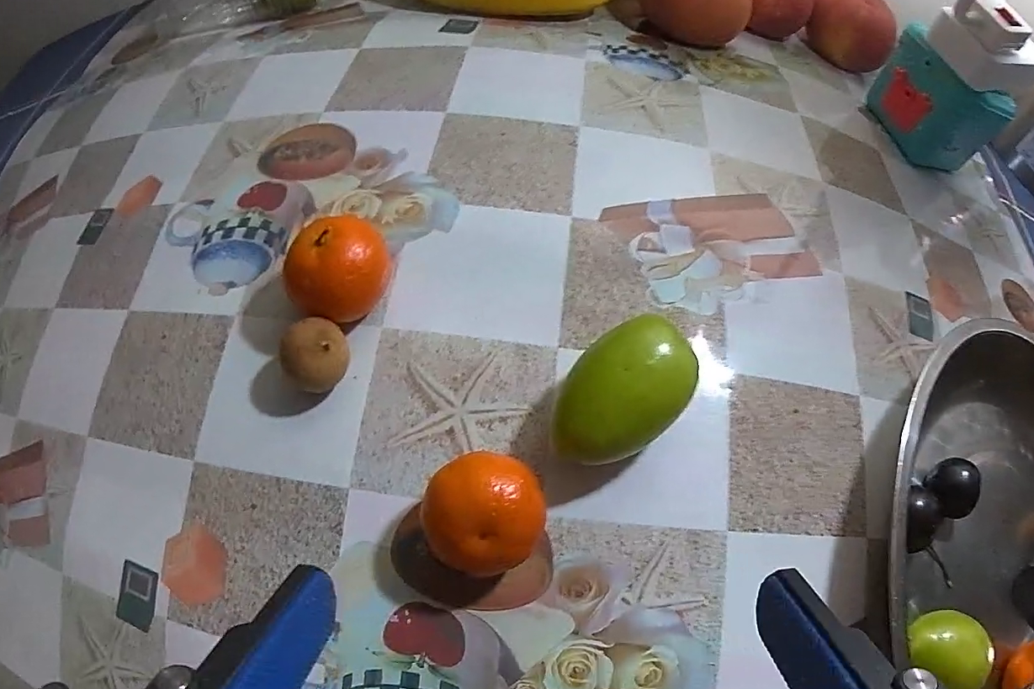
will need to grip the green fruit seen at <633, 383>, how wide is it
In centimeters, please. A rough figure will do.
3
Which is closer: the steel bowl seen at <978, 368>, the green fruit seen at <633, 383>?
green fruit
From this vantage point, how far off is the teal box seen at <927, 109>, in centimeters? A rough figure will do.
22
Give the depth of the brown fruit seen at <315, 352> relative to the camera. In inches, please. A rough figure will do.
6
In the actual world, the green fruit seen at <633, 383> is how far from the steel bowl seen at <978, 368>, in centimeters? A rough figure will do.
20
